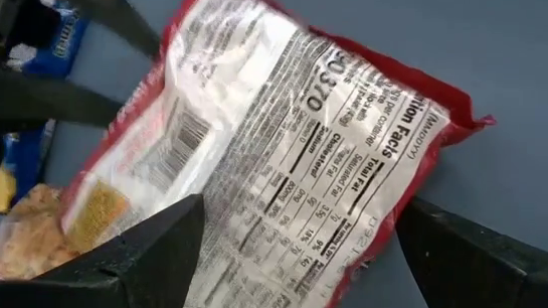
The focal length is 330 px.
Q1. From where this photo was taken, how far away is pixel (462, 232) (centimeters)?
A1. 7.8

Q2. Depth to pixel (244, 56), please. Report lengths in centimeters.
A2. 10.4

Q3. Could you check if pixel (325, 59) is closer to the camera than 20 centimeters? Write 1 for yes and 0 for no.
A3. 1

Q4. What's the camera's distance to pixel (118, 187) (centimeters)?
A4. 11.8

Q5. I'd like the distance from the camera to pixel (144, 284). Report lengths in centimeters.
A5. 6.7

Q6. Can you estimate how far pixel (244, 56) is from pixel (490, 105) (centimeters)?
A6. 8.7

